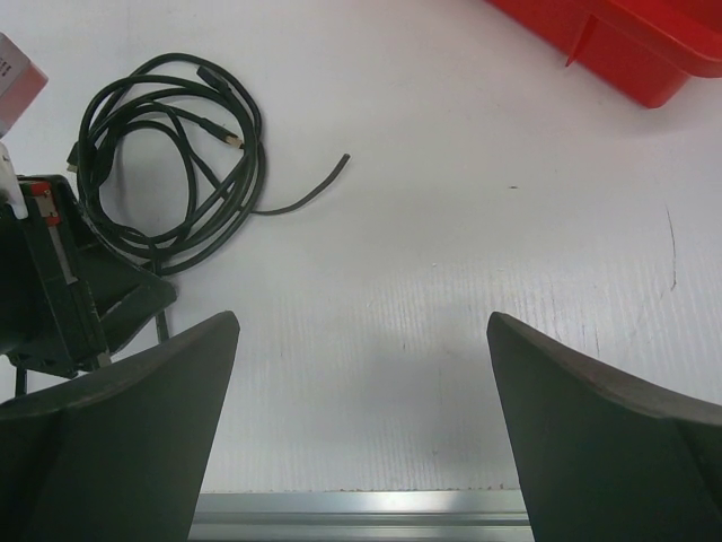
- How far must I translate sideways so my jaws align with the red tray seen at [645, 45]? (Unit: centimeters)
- 14.3 cm right
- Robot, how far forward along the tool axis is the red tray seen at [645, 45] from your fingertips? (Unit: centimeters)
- About 14.6 cm
